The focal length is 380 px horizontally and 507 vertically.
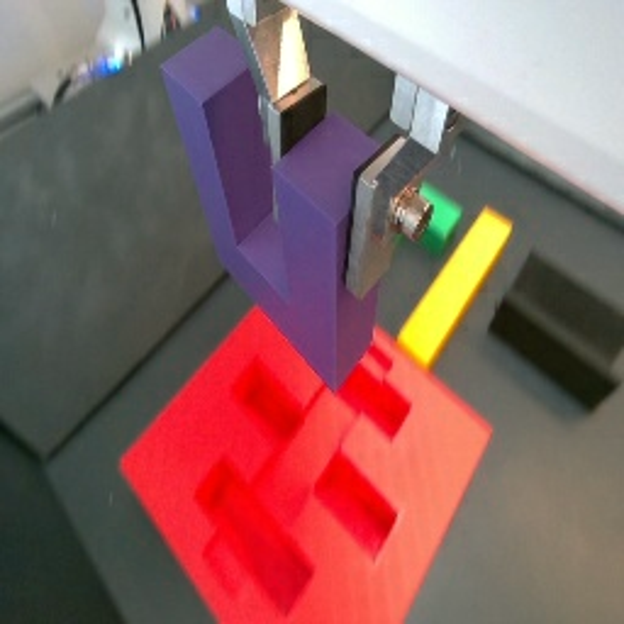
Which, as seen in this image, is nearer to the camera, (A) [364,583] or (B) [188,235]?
(A) [364,583]

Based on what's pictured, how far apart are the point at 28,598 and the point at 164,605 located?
102 millimetres

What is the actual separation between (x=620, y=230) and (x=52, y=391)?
0.704 meters

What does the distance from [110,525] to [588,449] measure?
469 millimetres

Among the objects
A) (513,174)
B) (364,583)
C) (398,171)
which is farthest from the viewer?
(513,174)

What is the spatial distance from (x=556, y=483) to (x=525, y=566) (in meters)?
0.073

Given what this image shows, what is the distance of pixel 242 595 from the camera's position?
287 mm

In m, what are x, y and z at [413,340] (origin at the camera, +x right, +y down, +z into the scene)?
(0.112, 0.020, 0.395)

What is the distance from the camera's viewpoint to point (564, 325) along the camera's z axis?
0.434 meters

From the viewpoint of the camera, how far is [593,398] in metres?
0.385

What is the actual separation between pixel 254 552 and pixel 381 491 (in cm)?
11.9

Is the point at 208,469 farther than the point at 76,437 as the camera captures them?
No

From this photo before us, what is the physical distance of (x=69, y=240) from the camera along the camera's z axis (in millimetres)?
382

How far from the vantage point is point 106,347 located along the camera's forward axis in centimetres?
40.4

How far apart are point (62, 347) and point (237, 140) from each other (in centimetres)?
30.8

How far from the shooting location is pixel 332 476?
35.6 centimetres

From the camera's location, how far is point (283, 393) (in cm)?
35.6

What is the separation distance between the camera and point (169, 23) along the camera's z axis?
1.842 ft

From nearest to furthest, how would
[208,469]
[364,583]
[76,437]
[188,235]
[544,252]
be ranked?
[364,583], [208,469], [76,437], [188,235], [544,252]

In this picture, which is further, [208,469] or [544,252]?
[544,252]

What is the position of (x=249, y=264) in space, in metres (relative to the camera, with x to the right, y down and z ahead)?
(-0.030, -0.021, 0.210)

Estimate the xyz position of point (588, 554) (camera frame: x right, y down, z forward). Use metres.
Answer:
(0.253, 0.160, 0.337)

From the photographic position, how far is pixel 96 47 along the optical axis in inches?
23.64
